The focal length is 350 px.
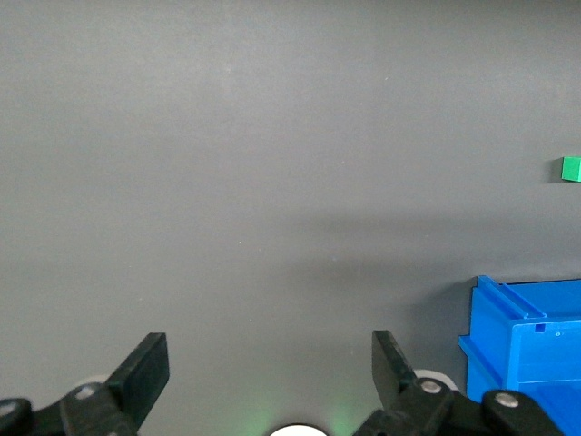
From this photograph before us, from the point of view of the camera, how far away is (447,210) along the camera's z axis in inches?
22.29

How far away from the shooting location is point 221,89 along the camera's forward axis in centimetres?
52.2

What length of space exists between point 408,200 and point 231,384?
46.3 cm

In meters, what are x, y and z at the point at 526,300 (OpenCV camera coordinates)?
(0.359, 0.120, 0.537)

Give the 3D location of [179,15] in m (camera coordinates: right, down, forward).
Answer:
(-0.162, -0.293, 0.496)

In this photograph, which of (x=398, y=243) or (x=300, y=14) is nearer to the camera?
(x=300, y=14)

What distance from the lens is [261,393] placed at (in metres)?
0.660

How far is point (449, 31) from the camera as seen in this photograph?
49.8 centimetres

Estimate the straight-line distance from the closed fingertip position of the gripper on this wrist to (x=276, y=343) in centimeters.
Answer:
49.3

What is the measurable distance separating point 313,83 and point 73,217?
1.447 feet

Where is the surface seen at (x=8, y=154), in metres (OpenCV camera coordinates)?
(-0.447, -0.105, 0.548)

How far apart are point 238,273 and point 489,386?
436 millimetres

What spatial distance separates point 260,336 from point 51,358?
1.280 ft

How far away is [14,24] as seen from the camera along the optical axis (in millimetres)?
501

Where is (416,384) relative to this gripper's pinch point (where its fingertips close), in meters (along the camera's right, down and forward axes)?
(0.048, -0.012, -0.057)

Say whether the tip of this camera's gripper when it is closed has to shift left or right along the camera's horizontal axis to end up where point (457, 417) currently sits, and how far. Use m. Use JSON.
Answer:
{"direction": "right", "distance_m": 0.057}

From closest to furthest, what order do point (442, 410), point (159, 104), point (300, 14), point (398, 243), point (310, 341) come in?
point (442, 410), point (300, 14), point (159, 104), point (398, 243), point (310, 341)

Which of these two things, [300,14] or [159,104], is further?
[159,104]

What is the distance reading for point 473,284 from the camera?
23.58 inches

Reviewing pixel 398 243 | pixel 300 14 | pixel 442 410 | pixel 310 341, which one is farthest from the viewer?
pixel 310 341

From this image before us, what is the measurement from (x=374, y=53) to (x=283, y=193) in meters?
0.246

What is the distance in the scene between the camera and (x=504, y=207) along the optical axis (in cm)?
56.5

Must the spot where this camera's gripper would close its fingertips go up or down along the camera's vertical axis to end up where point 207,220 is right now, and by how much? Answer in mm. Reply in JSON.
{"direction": "up", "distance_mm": 65}

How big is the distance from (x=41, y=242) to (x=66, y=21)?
0.348m

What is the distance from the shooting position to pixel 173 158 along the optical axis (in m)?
0.548

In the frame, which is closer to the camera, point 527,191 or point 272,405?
point 527,191

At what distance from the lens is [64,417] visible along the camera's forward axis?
3.77 inches
